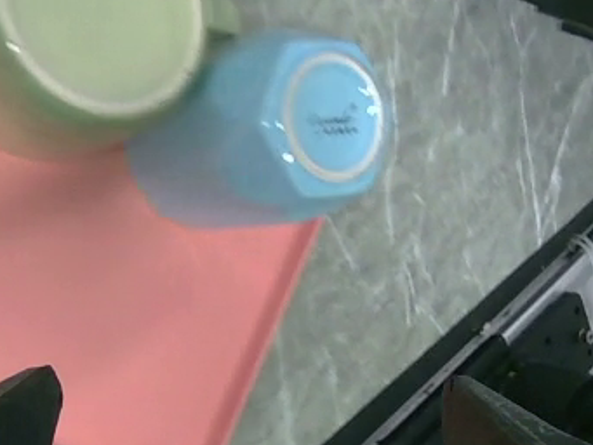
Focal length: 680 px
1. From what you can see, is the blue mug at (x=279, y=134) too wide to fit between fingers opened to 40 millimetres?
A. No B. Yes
B
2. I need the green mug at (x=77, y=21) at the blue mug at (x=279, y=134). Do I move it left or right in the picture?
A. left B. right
B
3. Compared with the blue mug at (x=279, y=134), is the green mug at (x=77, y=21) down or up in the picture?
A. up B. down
A
